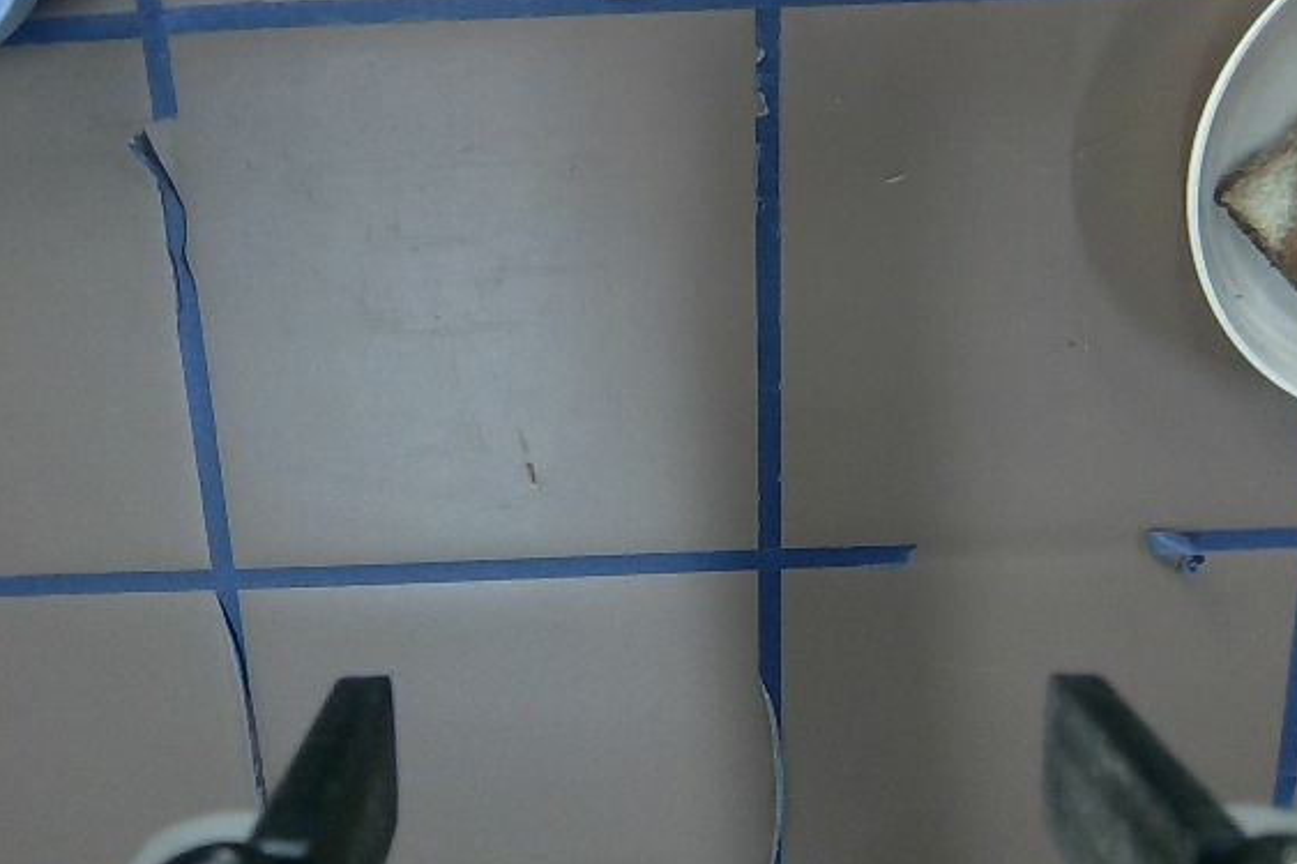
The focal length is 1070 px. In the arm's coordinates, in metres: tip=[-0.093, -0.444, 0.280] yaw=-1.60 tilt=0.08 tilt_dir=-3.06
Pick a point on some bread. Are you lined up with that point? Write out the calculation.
Bread: at (1295, 199)
Going straight down, the gripper lands at: (656, 325)
Error right in the picture ≈ 0.248 m
Error up in the picture ≈ 0.049 m
Picture right, in the arm's axes = (cos(yaw), sin(yaw)) = (cos(-1.60), sin(-1.60)) = (-0.029, -1.000)
Picture up, in the arm's axes = (-sin(yaw), cos(yaw)) = (1.000, -0.029)
Move = error right × picture right + error up × picture up = 0.248 × (-0.029, -1.000) + 0.049 × (1.000, -0.029) = (0.042, -0.249) m
New position = tip + move = (-0.093, -0.444) + (0.042, -0.249) = (-0.051, -0.693) m
Distance to move = √(0.042² + (-0.249)²) = 0.253 m
Lined up (within 0.02 m)? 0.253 ≥ 0.02, so no
